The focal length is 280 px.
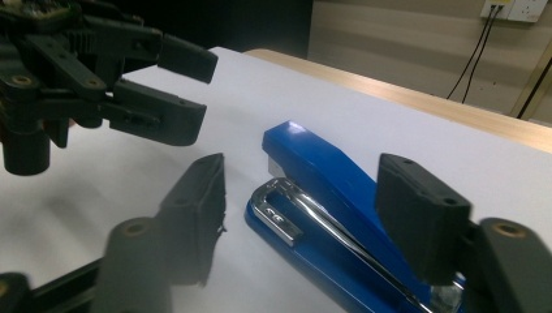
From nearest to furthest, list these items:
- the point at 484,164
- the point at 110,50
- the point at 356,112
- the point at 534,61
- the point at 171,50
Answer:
1. the point at 110,50
2. the point at 171,50
3. the point at 484,164
4. the point at 356,112
5. the point at 534,61

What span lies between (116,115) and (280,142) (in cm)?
8.1

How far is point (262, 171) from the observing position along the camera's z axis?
23.0 centimetres

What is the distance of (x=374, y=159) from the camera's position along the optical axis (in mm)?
239

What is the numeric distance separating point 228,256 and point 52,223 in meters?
0.13

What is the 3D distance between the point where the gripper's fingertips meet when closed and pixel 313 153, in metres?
0.04

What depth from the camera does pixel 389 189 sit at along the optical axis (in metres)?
0.08

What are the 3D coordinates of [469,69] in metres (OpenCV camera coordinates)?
(0.796, -0.354, 1.153)

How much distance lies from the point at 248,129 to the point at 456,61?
123.5 cm

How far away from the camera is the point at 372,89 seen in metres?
0.40

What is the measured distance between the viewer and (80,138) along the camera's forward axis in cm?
27.8

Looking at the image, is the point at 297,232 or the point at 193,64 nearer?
the point at 297,232

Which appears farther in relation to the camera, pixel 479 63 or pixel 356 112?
pixel 479 63

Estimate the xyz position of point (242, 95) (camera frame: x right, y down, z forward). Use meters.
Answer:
(-0.040, -0.073, 0.345)

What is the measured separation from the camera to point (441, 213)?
0.06 metres

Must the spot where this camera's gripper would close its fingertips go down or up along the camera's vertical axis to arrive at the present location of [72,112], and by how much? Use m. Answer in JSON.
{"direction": "up", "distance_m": 0.024}

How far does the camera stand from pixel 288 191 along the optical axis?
0.565ft

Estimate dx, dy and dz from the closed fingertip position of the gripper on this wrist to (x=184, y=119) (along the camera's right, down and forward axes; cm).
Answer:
(-4.9, -2.3, 1.3)

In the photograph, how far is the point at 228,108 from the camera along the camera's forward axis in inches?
12.55

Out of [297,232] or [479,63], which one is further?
[479,63]

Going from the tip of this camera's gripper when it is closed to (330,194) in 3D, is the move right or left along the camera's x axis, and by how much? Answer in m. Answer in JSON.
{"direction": "right", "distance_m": 0.018}

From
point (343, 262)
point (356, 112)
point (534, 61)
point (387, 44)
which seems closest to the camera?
point (343, 262)

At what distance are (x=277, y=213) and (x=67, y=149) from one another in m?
0.22

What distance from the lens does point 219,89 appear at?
363 mm

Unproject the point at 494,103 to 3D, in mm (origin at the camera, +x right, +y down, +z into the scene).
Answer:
(902, -216, 1159)

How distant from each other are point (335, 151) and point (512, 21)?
128.1cm

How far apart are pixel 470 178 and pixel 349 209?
0.14m
